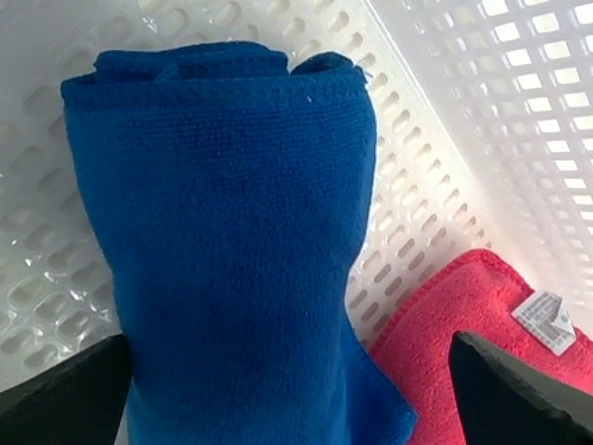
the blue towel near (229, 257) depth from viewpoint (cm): 12.5
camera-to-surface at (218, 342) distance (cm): 13.2
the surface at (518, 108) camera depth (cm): 20.5
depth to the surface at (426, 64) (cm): 21.2
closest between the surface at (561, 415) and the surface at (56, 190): surface at (561, 415)
